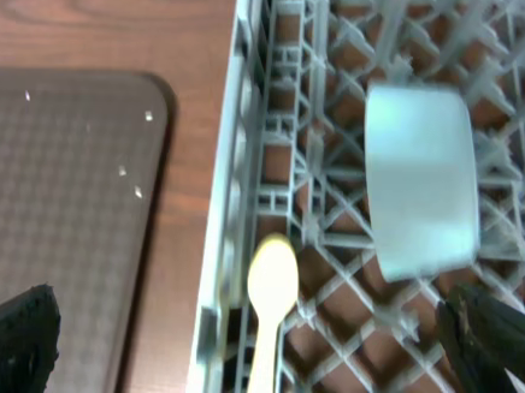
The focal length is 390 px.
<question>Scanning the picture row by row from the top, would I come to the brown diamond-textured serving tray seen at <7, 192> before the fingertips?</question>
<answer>yes</answer>
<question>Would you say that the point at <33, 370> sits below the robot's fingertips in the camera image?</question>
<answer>yes</answer>
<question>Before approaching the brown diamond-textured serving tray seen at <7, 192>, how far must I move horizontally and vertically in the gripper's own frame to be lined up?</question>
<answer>left by 22.3 centimetres, then down by 9.5 centimetres</answer>
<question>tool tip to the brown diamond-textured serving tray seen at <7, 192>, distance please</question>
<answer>34.9 centimetres</answer>
